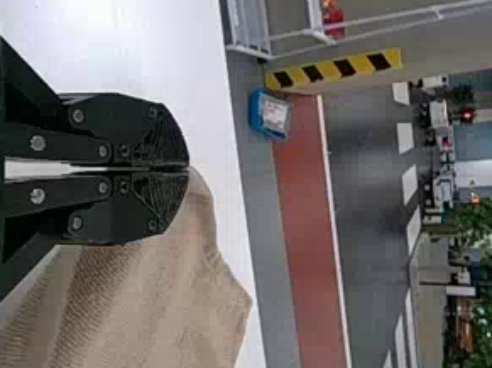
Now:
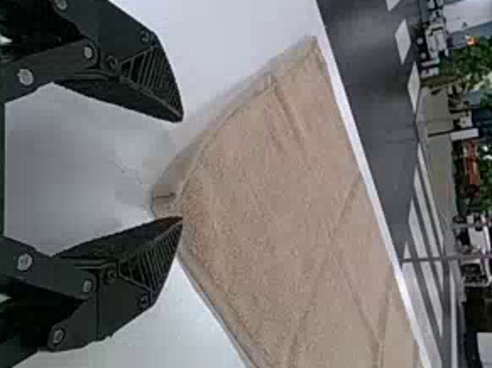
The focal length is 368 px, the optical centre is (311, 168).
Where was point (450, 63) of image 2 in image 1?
[453, 215]
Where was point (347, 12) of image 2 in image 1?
[356, 147]
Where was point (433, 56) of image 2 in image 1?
[438, 205]
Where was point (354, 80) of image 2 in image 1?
[349, 209]
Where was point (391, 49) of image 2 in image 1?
[396, 189]
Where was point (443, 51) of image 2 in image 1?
[448, 202]
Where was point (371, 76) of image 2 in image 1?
[368, 210]
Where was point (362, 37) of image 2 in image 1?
[367, 171]
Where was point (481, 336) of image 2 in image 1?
out of view
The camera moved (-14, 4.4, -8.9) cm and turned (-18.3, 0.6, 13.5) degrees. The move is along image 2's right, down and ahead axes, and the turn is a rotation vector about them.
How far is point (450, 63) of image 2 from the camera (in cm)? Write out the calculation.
Same point in image 1: (453, 215)
Lens distortion: small
With the camera's turn undone = (453, 215) rotated by (18.3, -0.6, -13.5) degrees = (445, 62)
Disparity in x = 445 − 450 = -5 px, too small to triangulate
Depth by eye ≈ 878.2 cm
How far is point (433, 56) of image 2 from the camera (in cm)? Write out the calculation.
Same point in image 1: (438, 205)
Lens distortion: small
With the camera's turn undone = (438, 205) rotated by (18.3, -0.6, -13.5) degrees = (429, 56)
Disparity in x = 429 − 433 = -4 px, too small to triangulate
Depth by eye ≈ 896.4 cm
